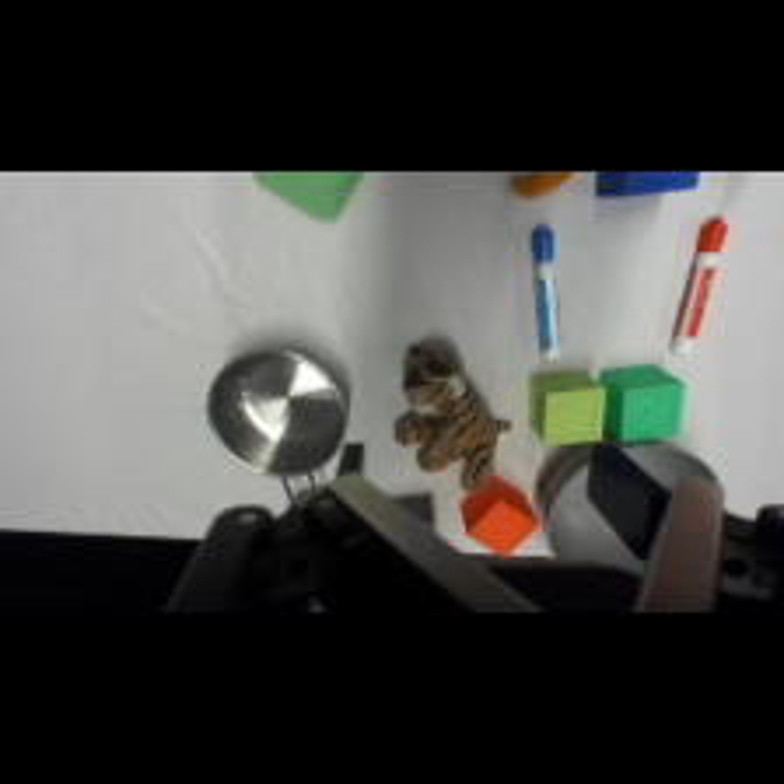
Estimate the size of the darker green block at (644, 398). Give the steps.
Real span ~ 6.7 cm
Edges: (640, 370), (650, 439)
Span in pixels = sqrt((650 - 640)**2 + (439 - 370)**2) = 70 px
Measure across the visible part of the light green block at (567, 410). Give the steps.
Real span ~ 6.9 cm
Edges: (567, 372), (567, 442)
Span in pixels = 442 - 372 = 70 px
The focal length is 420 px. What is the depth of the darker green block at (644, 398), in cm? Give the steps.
Depth = focal length * real span / span in pixels = 420 * 6.7 / 70 = 40.2 cm
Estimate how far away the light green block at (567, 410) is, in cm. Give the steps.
Depth = focal length * real span / span in pixels = 420 * 6.9 / 70 = 41.4 cm
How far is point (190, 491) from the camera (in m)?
0.493
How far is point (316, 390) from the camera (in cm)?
43.6
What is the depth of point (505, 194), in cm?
37.6
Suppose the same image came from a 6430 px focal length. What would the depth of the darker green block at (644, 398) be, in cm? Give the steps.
Depth = focal length * real span / span in pixels = 6430 * 6.7 / 70 = 615.4 cm
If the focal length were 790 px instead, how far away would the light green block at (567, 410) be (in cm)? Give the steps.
Depth = focal length * real span / span in pixels = 790 * 6.9 / 70 = 77.9 cm
